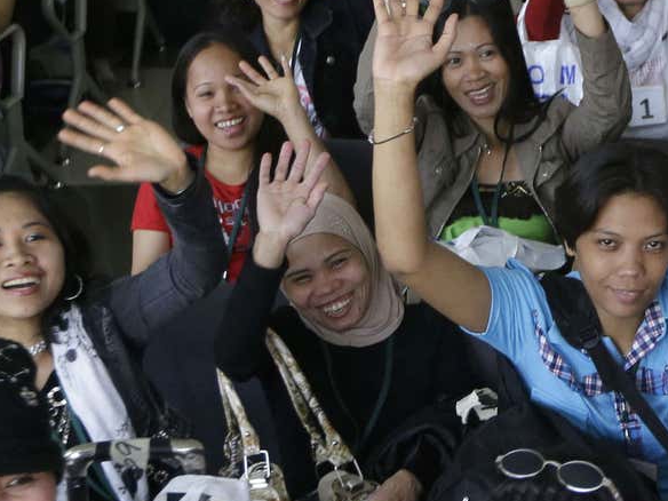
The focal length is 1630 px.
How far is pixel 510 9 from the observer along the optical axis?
347 cm

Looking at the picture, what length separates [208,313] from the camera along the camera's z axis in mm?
2823

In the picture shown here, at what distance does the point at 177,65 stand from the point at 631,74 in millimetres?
1223

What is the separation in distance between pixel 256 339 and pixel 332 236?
264 millimetres

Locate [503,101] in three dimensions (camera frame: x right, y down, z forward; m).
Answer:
(0.35, -0.31, 3.34)

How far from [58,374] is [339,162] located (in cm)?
108

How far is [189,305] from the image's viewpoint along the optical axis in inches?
107

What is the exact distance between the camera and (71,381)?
260cm

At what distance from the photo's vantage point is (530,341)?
2.55 meters

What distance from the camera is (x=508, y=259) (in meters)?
3.07

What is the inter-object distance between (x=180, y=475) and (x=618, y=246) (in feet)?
2.45

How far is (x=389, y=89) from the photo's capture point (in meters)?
2.43

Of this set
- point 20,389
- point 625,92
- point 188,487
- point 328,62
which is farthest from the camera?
point 328,62

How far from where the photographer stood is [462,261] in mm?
2526

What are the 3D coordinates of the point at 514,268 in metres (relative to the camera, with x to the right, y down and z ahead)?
(0.29, 0.03, 2.64)

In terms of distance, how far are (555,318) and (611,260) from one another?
0.13m

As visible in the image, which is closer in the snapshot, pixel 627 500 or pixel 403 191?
pixel 627 500

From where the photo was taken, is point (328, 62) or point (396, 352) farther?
point (328, 62)

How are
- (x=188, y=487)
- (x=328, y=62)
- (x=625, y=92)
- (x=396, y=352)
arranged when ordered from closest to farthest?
(x=188, y=487) → (x=396, y=352) → (x=625, y=92) → (x=328, y=62)

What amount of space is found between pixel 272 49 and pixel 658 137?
38.4 inches

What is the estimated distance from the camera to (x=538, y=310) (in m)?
2.55

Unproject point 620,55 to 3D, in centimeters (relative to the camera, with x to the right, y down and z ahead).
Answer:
(59, -40, 331)

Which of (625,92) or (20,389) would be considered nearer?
(20,389)
